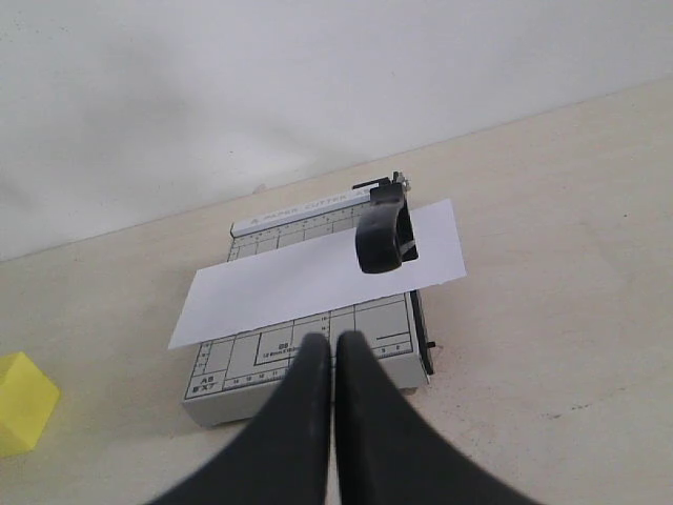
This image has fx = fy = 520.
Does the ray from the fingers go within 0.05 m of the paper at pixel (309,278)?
No
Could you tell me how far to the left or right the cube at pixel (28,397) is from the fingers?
Left 0.261 m
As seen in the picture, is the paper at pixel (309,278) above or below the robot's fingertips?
Above
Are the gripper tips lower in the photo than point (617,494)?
No
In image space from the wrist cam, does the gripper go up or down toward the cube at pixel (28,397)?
Down
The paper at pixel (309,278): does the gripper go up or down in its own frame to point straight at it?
Down
